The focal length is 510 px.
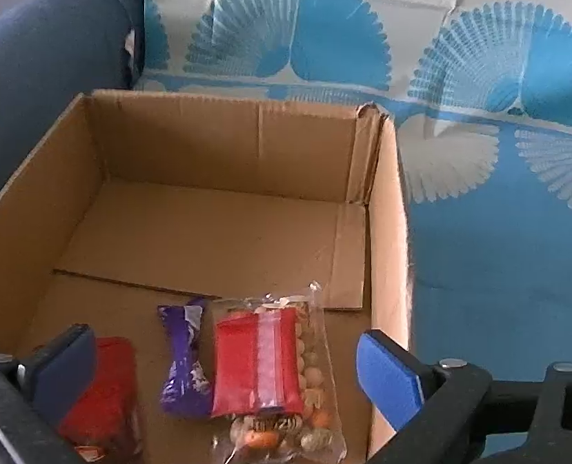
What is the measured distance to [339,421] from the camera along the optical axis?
308mm

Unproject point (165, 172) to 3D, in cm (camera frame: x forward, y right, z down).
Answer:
(49.9, -11.9, -5.9)

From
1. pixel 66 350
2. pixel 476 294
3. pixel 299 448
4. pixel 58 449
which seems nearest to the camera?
pixel 58 449

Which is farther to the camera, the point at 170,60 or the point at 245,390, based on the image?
the point at 170,60

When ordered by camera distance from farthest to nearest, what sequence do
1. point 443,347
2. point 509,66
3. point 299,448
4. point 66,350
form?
1. point 509,66
2. point 443,347
3. point 299,448
4. point 66,350

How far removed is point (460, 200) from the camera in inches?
21.40

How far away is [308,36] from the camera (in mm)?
637

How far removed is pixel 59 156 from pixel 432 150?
0.42 m

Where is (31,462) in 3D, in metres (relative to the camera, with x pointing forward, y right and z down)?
(0.059, -0.033, 0.032)

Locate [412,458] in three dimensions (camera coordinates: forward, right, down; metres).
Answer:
(0.066, 0.018, 0.032)

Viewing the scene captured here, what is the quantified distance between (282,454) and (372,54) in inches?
19.96

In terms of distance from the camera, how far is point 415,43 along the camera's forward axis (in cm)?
61.7

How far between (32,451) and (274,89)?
0.62m

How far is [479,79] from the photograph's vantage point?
1.990 feet

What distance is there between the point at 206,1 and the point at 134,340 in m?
0.47

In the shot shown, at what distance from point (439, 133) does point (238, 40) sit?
0.947 ft

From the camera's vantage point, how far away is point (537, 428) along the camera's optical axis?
7.0cm

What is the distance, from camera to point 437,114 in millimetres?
623

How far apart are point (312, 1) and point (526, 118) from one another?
0.32 metres

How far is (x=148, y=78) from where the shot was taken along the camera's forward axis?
68.2 centimetres

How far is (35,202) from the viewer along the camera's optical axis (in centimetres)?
38.5

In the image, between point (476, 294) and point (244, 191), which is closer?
point (476, 294)

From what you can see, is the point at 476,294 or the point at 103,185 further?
the point at 103,185
